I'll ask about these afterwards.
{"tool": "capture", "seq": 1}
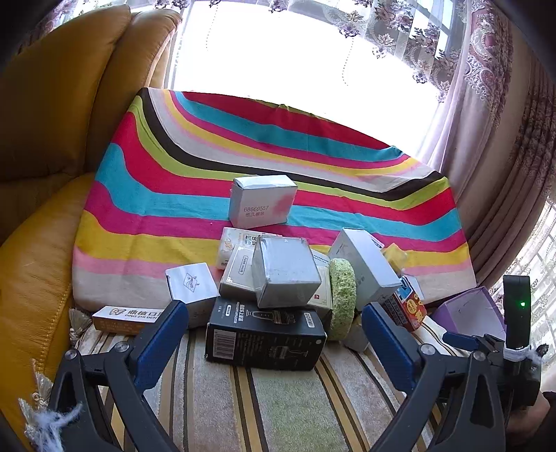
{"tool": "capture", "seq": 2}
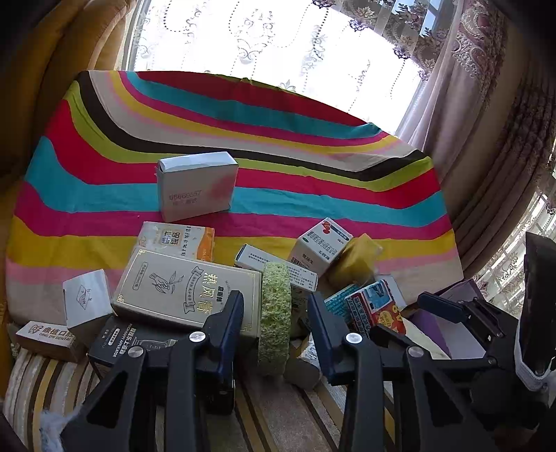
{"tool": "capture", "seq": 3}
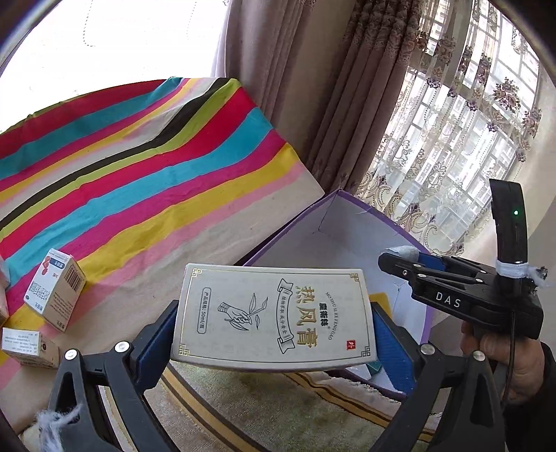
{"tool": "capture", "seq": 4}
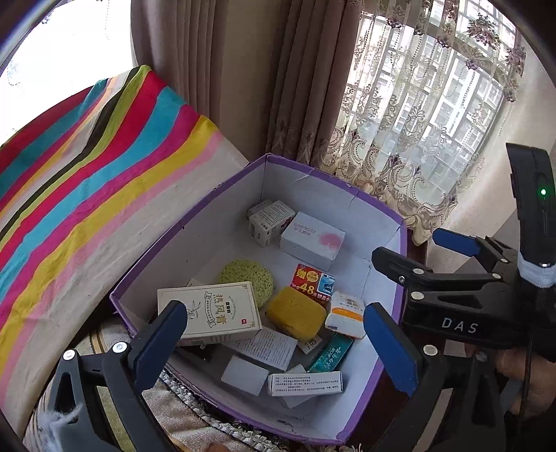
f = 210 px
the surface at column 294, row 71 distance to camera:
64.5cm.
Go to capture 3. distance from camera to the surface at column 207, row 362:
7.7cm.
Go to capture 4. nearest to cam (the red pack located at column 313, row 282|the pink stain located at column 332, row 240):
The red pack.
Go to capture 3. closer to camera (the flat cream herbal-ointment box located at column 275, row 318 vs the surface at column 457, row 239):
The flat cream herbal-ointment box located at column 275, row 318.
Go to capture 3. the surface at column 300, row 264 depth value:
38.9cm.
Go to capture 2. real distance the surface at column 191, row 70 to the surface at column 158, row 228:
56.5cm.
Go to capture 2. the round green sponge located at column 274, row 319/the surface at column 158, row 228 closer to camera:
The round green sponge located at column 274, row 319.
